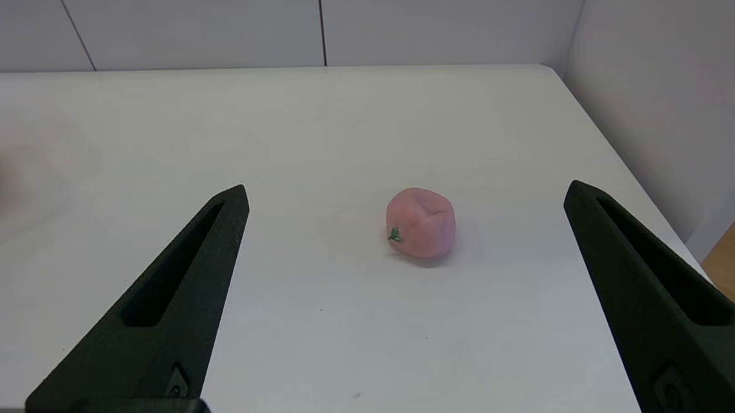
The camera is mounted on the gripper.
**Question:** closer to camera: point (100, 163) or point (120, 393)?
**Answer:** point (120, 393)

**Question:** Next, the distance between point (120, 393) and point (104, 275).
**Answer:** 14.0 inches

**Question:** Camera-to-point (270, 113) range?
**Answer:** 21.9 inches

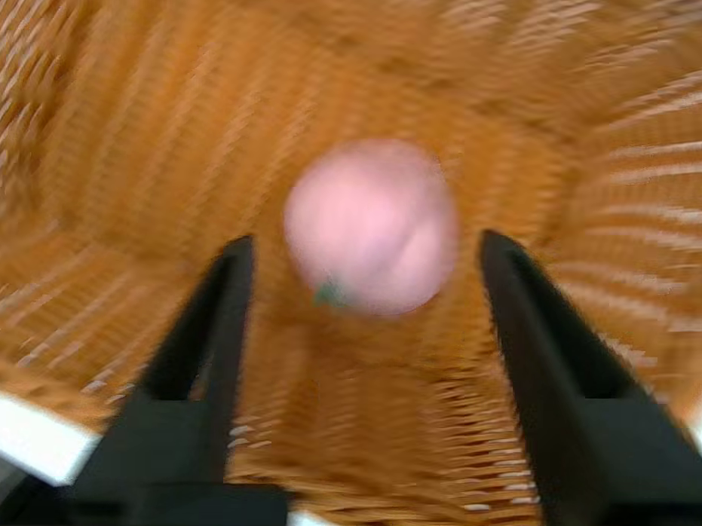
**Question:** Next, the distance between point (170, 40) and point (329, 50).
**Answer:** 3.3 inches

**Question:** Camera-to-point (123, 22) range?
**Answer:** 9.5 inches

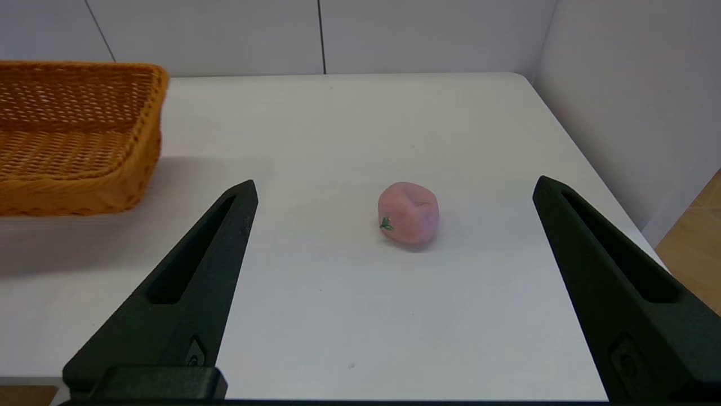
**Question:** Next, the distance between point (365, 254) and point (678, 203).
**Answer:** 13.9 inches

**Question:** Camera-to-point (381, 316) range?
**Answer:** 12.6 inches

